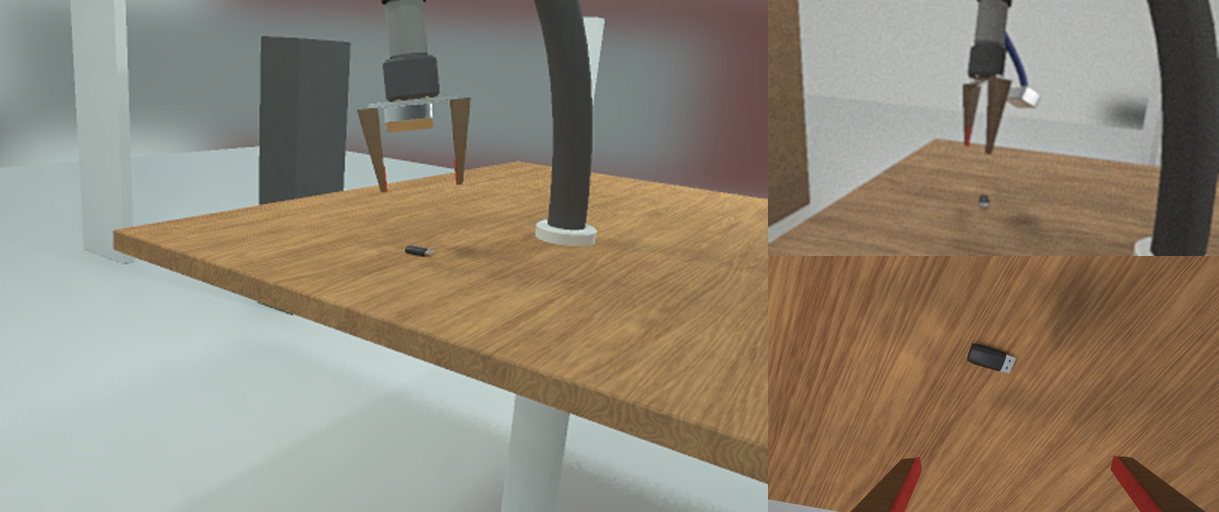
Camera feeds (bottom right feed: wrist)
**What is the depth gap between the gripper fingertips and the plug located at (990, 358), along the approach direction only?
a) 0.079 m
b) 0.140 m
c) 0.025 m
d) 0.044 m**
a

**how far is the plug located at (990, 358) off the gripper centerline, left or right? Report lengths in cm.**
1.3 cm left

